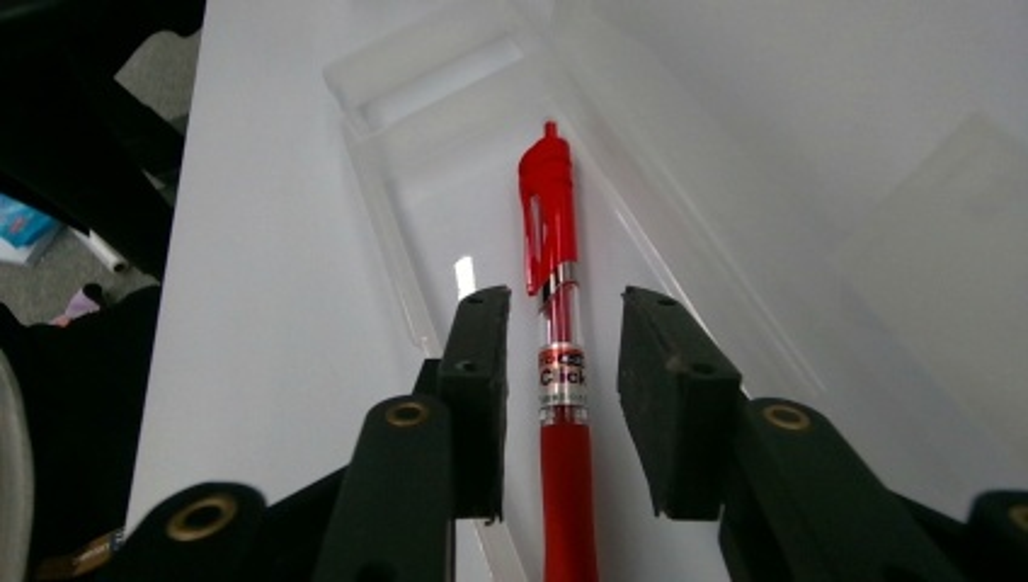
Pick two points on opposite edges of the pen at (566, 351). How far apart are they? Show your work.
Real size ≈ 1.0 cm
Edges: (540, 353), (581, 350)
Size in the image = √((581 − 540)² + (353 − 350)²) = 41 px
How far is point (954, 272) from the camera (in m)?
0.13
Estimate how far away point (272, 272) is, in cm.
17.8
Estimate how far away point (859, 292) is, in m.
0.13
